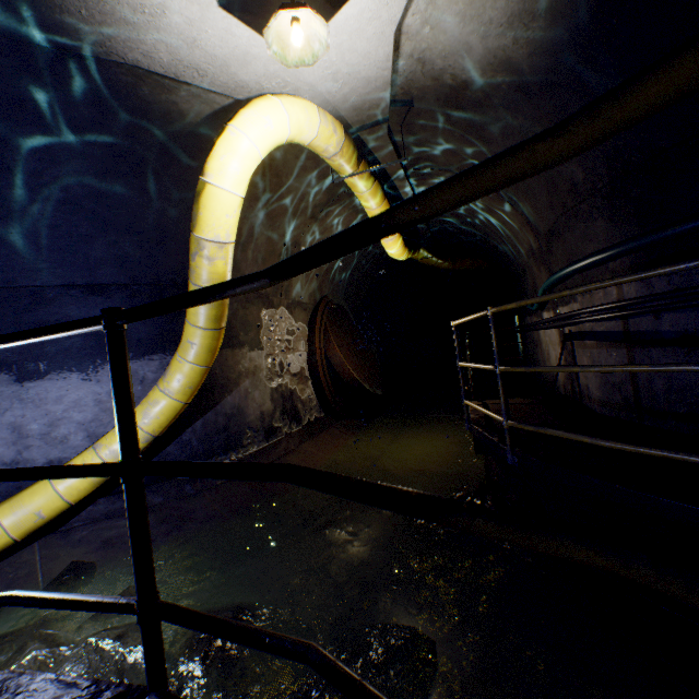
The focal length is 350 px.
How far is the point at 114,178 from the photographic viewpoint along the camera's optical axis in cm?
386

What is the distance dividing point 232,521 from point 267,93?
4.74 meters

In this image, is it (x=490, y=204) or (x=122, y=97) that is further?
(x=490, y=204)

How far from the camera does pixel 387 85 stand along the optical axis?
144 inches

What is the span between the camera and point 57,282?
159 inches

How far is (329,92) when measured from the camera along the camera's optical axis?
3650 millimetres

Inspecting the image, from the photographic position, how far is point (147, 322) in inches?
177

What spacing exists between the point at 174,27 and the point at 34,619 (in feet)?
16.0

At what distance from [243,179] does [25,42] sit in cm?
181

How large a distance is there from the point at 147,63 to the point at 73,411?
370 cm

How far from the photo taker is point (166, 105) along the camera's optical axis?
140 inches

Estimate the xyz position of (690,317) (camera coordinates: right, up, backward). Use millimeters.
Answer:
(2678, 253, -2742)

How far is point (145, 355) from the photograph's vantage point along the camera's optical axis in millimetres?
4473

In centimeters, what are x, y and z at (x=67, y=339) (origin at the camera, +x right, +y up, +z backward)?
(-331, 12, -410)

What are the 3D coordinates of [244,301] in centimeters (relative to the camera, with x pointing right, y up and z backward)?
(-166, 75, -552)

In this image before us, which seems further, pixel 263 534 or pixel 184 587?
pixel 263 534

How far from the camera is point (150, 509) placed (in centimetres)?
420

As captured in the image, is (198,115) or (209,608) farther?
(198,115)

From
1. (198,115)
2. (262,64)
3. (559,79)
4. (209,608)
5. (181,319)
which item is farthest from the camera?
(181,319)

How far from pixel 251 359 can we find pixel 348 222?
349cm

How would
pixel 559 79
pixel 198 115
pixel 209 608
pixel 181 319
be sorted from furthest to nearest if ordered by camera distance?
1. pixel 181 319
2. pixel 198 115
3. pixel 559 79
4. pixel 209 608

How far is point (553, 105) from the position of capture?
3.20 m

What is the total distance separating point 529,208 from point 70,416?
6294 mm
